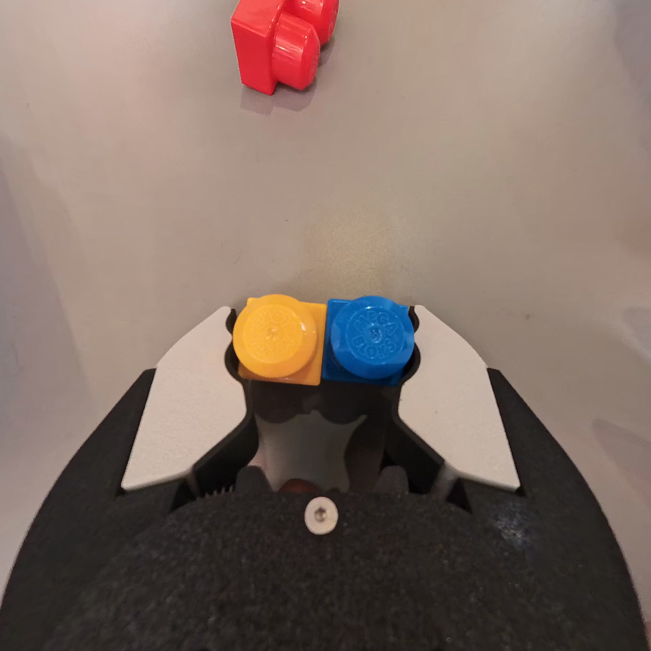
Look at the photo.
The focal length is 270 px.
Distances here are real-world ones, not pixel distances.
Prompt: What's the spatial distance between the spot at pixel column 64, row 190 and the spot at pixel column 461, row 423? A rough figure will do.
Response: 22 centimetres

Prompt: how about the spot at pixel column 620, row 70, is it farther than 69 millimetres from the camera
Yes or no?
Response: yes

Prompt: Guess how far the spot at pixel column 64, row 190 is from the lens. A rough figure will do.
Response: 15 centimetres

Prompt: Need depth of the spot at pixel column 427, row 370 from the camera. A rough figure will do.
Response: 9 centimetres

